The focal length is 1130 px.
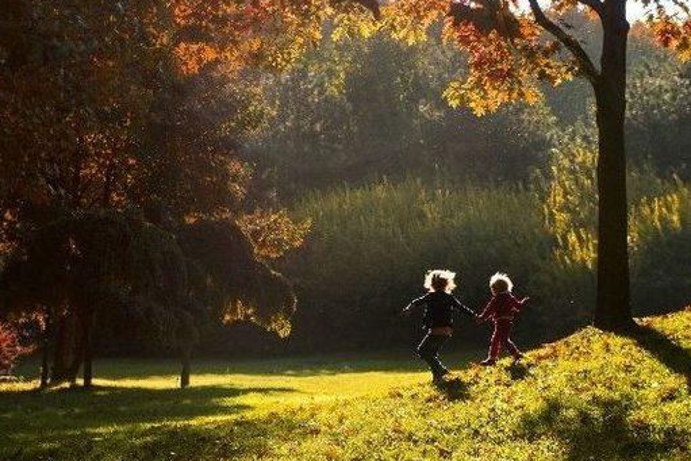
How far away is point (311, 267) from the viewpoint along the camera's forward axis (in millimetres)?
52404

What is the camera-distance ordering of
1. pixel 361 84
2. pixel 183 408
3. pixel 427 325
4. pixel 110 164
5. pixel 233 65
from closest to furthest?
pixel 427 325
pixel 183 408
pixel 110 164
pixel 233 65
pixel 361 84

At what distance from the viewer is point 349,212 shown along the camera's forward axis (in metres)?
54.7

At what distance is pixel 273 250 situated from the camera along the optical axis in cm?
3460

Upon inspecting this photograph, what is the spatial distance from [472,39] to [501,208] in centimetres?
3219

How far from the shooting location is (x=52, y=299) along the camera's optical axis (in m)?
26.2

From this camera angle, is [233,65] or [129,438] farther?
[233,65]

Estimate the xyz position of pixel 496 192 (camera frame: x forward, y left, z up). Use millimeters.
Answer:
(56485, -7553, 1887)

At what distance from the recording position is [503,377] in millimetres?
17034

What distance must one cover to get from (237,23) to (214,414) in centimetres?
727

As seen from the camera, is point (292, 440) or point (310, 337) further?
point (310, 337)

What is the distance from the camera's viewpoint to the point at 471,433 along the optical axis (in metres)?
13.8

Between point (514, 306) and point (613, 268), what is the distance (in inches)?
67.5

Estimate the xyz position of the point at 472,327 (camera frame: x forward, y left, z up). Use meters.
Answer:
(49.21, -5.53, -4.24)

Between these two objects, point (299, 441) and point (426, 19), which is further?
point (426, 19)

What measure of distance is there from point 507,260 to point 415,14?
89.9 ft

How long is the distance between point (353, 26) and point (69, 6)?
898 centimetres

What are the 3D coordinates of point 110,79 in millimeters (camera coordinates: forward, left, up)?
(16634, 3461, 2227)

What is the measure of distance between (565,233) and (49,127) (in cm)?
3419

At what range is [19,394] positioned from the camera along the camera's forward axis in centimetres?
2679

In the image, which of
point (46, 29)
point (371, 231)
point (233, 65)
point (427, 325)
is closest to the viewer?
point (46, 29)

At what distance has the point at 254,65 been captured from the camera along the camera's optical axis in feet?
75.8

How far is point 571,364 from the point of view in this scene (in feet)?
54.4
